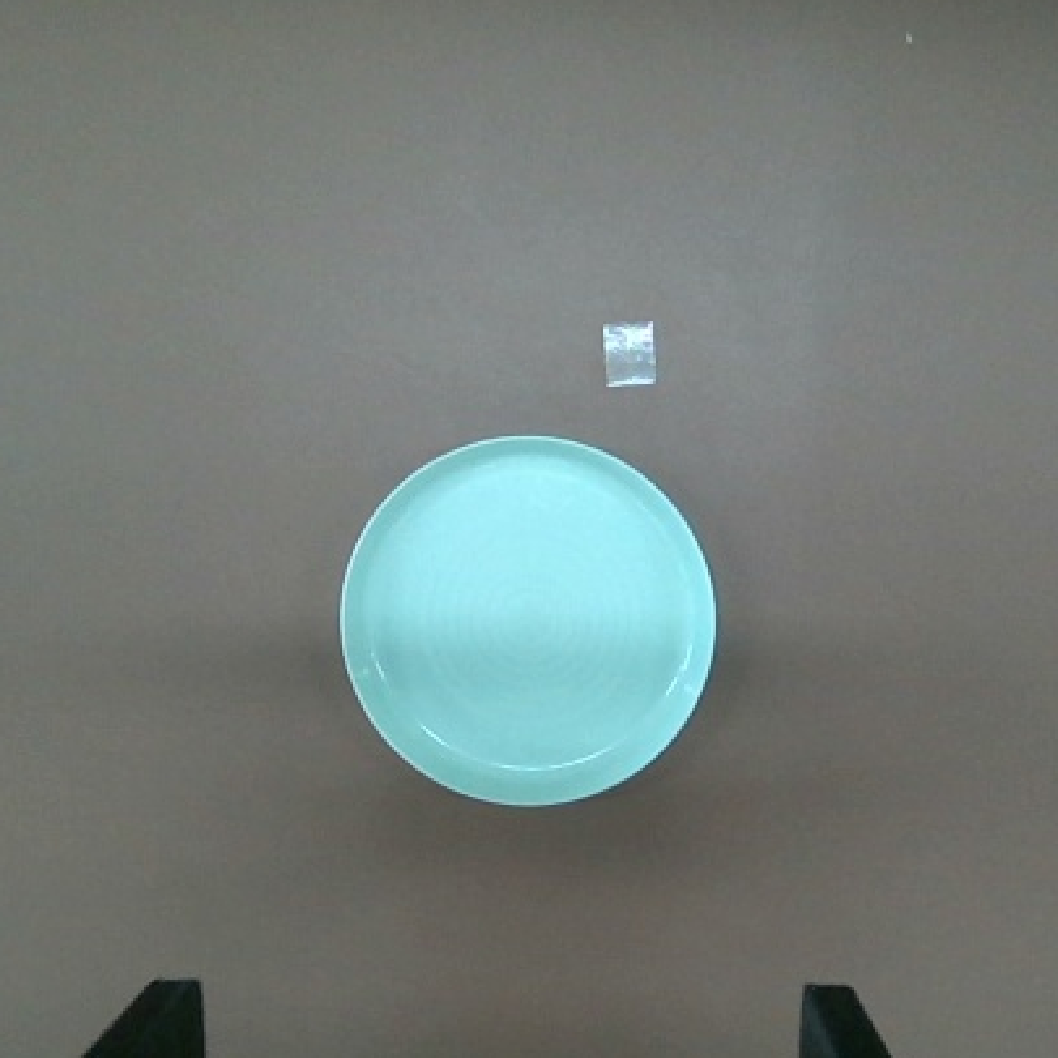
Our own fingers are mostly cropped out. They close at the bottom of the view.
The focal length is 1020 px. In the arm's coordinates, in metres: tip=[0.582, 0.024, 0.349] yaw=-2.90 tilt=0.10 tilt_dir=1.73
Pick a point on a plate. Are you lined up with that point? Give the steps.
Plate: at (529, 615)
Where the gripper would land: (555, 620)
Gap right in the picture ≈ -0.013 m
Gap up in the picture ≈ 0.003 m
Picture right, in the arm's axes = (cos(yaw), sin(yaw)) = (cos(-2.90), sin(-2.90)) = (-0.971, -0.239)
Picture up, in the arm's axes = (-sin(yaw), cos(yaw)) = (0.239, -0.971)
Move = gap right * picture right + gap up * picture up = -0.013 * (-0.971, -0.239) + 0.003 * (0.239, -0.971) = (0.013, 0.000) m
Target = tip + move = (0.582, 0.024) + (0.013, 0.000) = (0.595, 0.024) m
Length of the move = sqrt(0.013^2 + 0.000^2) = 0.013 m
Lined up (within 0.02 m)? 0.013 < 0.02, so yes
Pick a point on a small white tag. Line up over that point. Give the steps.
Small white tag: at (628, 340)
Where the gripper would land: (555, 620)
Gap right in the picture ≈ 0.039 m
Gap up in the picture ≈ 0.137 m
Picture right, in the arm's axes = (cos(yaw), sin(yaw)) = (cos(-2.90), sin(-2.90)) = (-0.971, -0.239)
Picture up, in the arm's axes = (-sin(yaw), cos(yaw)) = (0.239, -0.971)
Move = gap right * picture right + gap up * picture up = 0.039 * (-0.971, -0.239) + 0.137 * (0.239, -0.971) = (-0.005, -0.142) m
Target = tip + move = (0.582, 0.024) + (-0.005, -0.142) = (0.577, -0.118) m
Length of the move = sqrt((-0.005)^2 + (-0.142)^2) = 0.142 m
Lined up before moving (within 0.02 m)? 0.142 >= 0.02, so no
